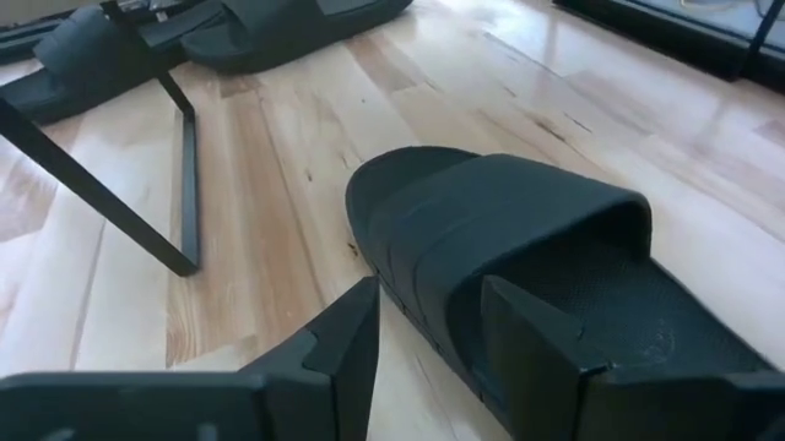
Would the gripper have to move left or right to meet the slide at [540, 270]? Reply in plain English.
Right for the slide at [540, 270].
